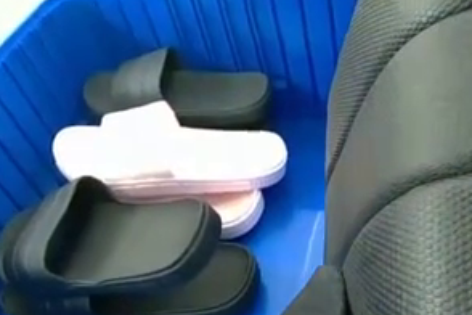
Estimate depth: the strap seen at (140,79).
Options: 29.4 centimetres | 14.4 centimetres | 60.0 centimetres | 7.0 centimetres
60.0 centimetres
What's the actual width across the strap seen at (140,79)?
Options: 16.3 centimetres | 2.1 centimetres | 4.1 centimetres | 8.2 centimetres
8.2 centimetres
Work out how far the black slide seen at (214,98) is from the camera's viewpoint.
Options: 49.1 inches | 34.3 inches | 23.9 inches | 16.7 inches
23.9 inches
